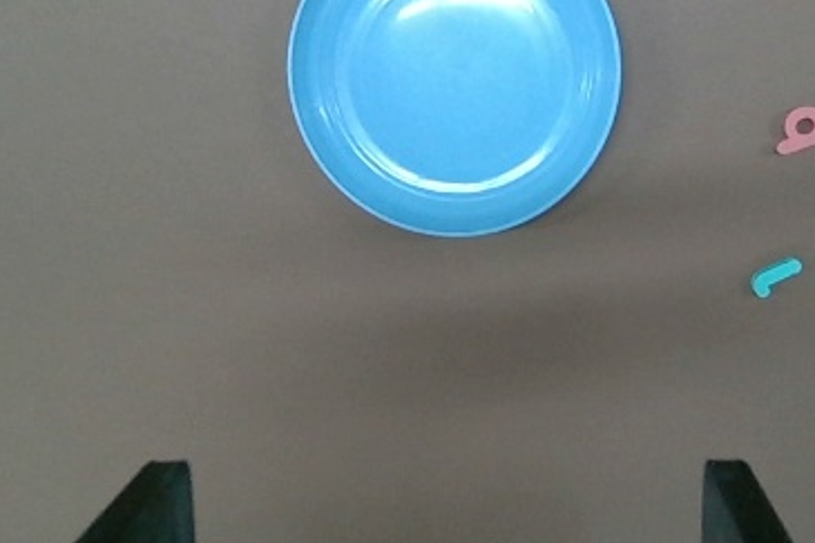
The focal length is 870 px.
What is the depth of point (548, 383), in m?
0.56
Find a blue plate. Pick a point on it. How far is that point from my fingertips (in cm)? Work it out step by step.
Where the fingertips would meet: at (450, 480), depth ≈ 16.4 cm
Blue plate: at (456, 54), depth ≈ 52.9 cm
Forward = object depth − fingertip depth = 52.9 − 16.4 = 36.5 cm
Right of the fingertips ≈ -1.9 cm
Down from the fingertips ≈ -12.2 cm
Total distance = √(forward² + right² + down²) = √(36.5² + (-1.9)² + (-12.2)²) = 38.5 cm
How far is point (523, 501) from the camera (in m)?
0.58
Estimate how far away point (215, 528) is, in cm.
58.7
